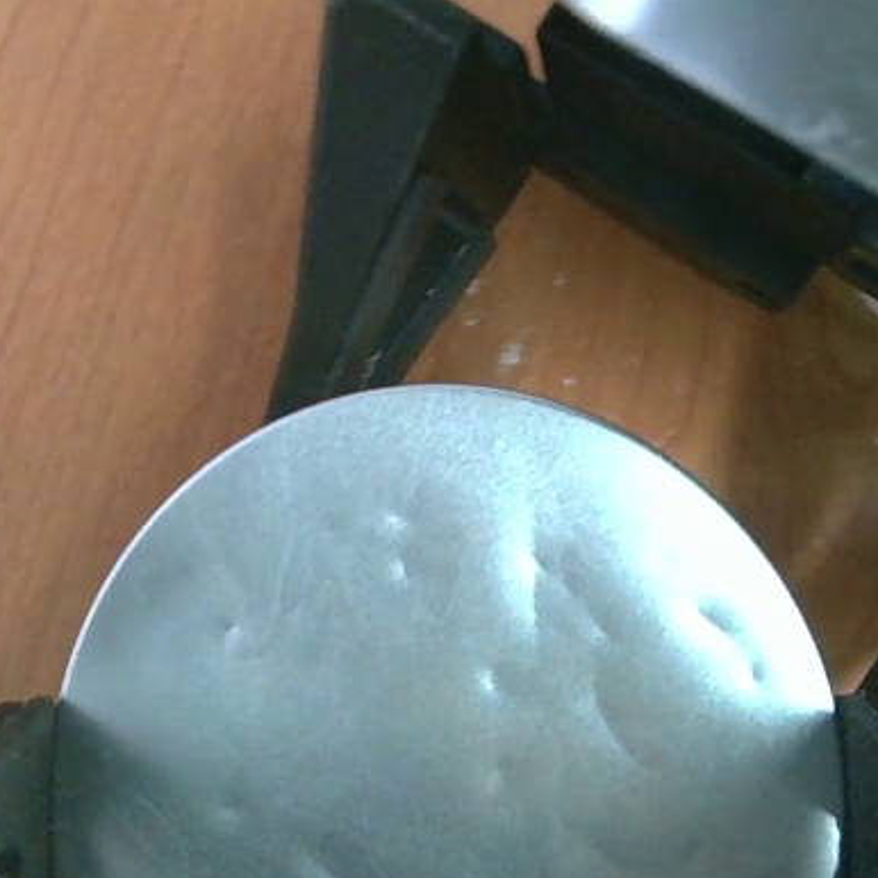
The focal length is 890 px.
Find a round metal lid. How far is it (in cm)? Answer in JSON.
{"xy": [446, 694], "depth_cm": 9.2}
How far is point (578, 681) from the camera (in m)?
0.092
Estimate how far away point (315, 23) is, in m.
0.178
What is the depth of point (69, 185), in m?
0.173
